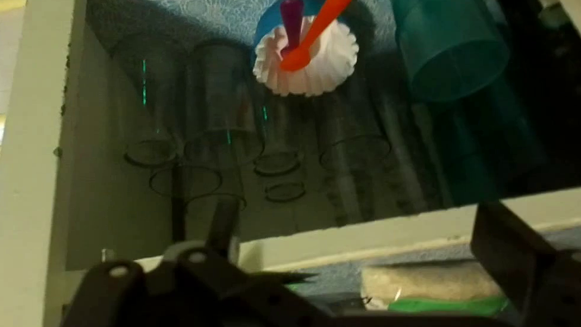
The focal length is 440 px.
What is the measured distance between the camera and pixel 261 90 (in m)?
0.53

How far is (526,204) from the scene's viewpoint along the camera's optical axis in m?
0.29

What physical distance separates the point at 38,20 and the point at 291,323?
15.32 inches

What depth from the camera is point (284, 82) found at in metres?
0.51

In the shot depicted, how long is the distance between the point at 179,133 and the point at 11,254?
219 millimetres

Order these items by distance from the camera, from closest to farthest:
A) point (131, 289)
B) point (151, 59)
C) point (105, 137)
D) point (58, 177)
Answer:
point (131, 289), point (58, 177), point (105, 137), point (151, 59)

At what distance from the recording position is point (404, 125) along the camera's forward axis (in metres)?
0.58

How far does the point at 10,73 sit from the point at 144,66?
0.44 meters

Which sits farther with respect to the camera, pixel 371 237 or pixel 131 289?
pixel 371 237

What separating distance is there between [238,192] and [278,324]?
18.88 inches

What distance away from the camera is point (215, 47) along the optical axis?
1.638 feet

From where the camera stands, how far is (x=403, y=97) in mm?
599

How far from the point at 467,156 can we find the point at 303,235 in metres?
0.31

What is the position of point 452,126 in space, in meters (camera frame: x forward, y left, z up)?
(0.546, -0.198, 0.046)

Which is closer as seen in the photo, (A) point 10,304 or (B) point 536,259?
(B) point 536,259

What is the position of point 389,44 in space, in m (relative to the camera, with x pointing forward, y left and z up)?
(0.551, -0.122, 0.148)

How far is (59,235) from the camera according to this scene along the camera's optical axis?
28.7 cm

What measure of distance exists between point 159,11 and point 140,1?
0.85 inches

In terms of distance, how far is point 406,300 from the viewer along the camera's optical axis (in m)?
0.31

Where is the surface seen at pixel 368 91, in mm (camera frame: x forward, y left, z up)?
(557, -98, 91)

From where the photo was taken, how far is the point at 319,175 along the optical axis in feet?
1.84

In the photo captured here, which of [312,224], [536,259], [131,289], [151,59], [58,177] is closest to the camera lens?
[131,289]

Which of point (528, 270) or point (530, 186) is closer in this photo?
point (528, 270)
